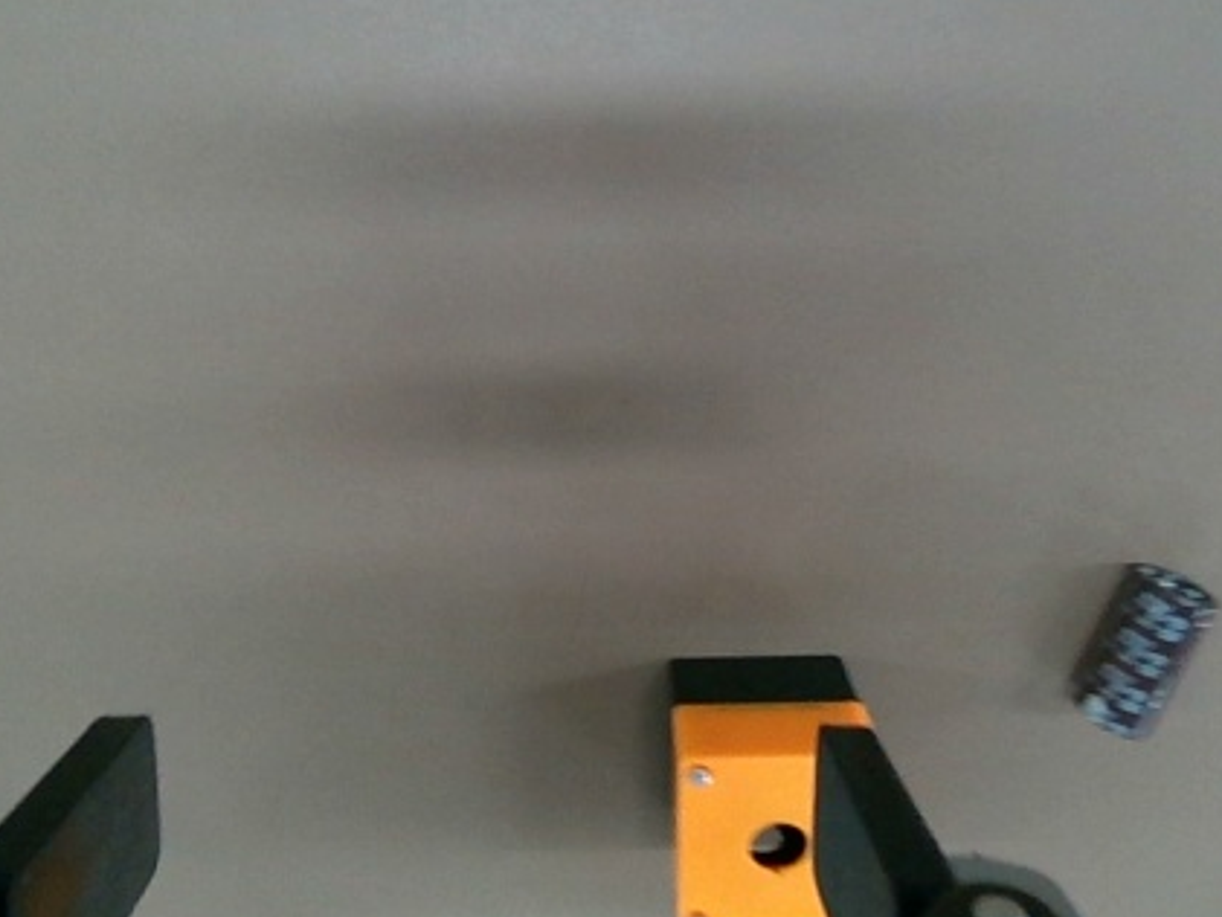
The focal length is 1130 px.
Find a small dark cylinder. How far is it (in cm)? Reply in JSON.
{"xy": [1145, 648], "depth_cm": 41.9}
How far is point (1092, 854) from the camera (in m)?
0.477
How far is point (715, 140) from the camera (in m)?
0.385
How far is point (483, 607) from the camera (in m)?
0.442
